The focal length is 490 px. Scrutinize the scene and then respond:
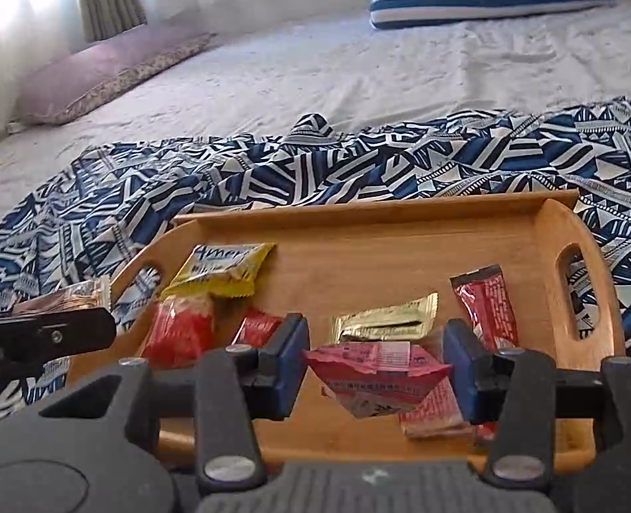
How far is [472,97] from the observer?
64.3 centimetres

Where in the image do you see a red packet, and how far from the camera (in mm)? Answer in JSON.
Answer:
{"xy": [177, 332], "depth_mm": 320}

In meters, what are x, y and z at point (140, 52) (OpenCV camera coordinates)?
(-0.574, -0.629, 1.414)

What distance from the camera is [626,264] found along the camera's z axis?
0.992ft

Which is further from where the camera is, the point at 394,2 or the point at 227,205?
the point at 394,2

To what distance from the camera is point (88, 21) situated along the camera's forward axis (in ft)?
4.93

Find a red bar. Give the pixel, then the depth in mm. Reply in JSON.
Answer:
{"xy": [486, 305], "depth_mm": 299}

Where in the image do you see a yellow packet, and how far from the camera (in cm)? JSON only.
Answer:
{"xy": [221, 269], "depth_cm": 38.9}

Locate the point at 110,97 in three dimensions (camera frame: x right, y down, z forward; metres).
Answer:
(-0.599, -0.435, 1.280)

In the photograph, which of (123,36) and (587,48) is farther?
(123,36)

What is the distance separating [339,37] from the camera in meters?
1.18

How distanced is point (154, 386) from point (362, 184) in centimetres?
42.0

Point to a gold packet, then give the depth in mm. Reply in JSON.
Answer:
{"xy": [386, 319], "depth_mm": 309}

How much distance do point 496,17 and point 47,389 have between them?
1.18 metres

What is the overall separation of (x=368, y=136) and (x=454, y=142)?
0.14 m

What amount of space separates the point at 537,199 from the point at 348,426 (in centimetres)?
24.2

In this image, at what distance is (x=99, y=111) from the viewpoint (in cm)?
118.2

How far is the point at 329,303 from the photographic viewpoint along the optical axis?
0.36m

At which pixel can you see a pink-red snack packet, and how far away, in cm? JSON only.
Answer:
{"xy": [383, 368], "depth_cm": 12.6}

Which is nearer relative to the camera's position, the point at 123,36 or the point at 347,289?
the point at 347,289

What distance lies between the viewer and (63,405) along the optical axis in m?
0.07

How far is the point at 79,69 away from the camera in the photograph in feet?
4.32
